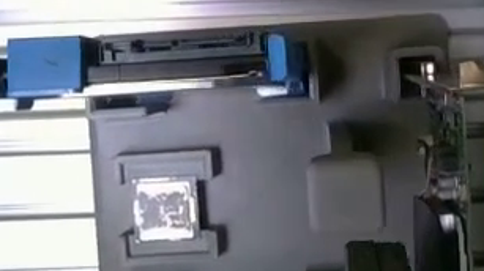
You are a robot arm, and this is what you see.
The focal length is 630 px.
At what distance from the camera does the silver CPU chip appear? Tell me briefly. About 357 mm.
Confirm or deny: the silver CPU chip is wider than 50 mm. no
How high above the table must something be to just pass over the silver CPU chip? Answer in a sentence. It reaches 15 mm.
